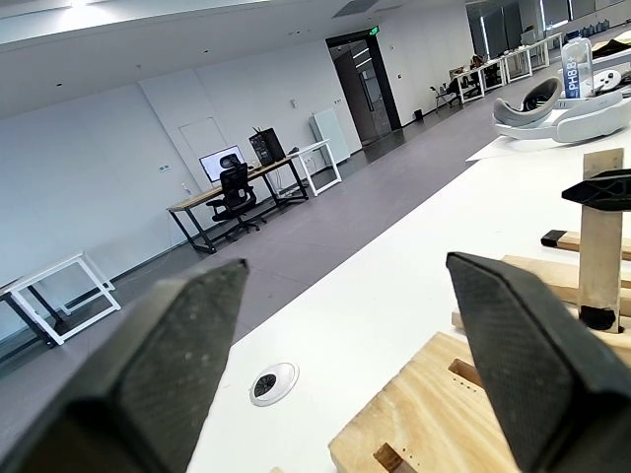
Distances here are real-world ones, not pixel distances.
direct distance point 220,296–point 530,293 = 74 mm
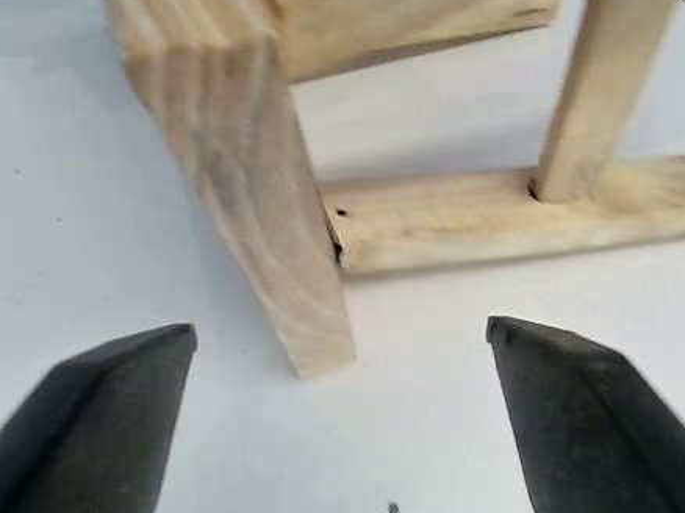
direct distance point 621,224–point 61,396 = 208 mm
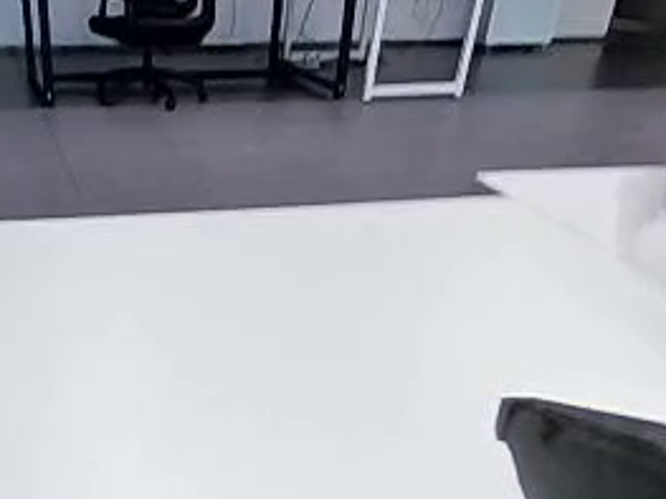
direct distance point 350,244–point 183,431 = 195 mm
